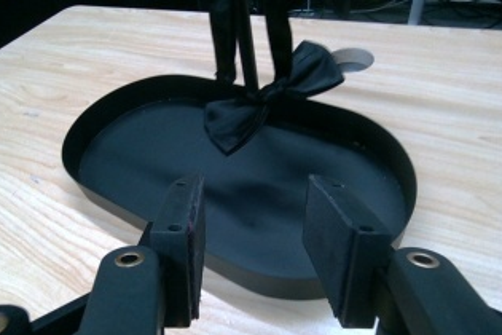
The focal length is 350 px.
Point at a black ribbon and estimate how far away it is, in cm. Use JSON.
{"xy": [236, 115], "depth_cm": 24.4}
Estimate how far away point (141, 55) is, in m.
0.46
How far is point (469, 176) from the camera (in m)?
0.24
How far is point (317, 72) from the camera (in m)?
0.23
